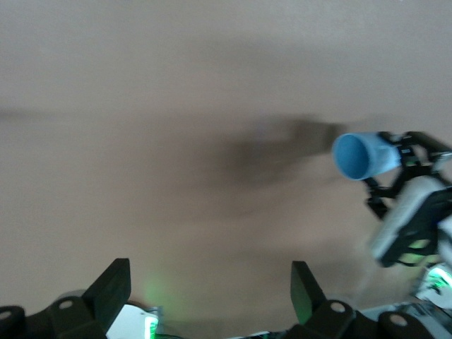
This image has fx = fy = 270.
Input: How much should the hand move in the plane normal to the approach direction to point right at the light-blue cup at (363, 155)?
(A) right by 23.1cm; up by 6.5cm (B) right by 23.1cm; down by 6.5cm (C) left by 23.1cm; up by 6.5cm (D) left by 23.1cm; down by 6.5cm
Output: A
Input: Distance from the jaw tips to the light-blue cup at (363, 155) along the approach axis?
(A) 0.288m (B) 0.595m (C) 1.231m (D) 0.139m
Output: A
